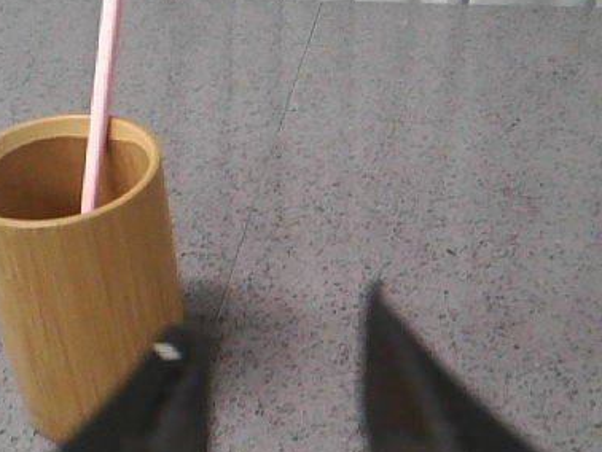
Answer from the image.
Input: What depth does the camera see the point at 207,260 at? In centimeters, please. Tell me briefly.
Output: 46.0 cm, roughly.
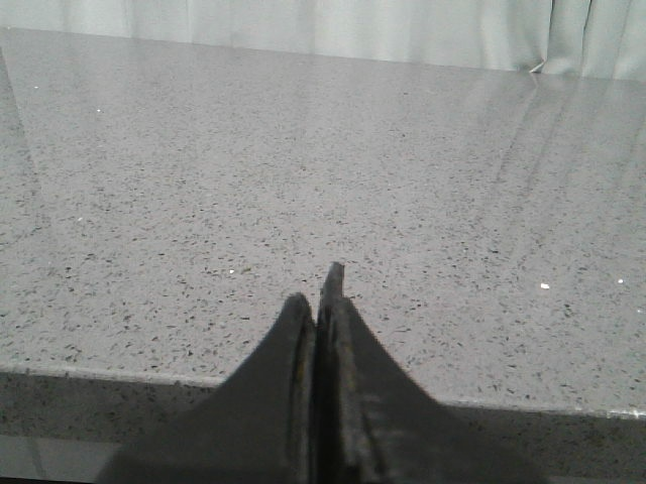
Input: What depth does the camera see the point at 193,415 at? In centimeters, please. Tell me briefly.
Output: 6.7 cm, roughly.
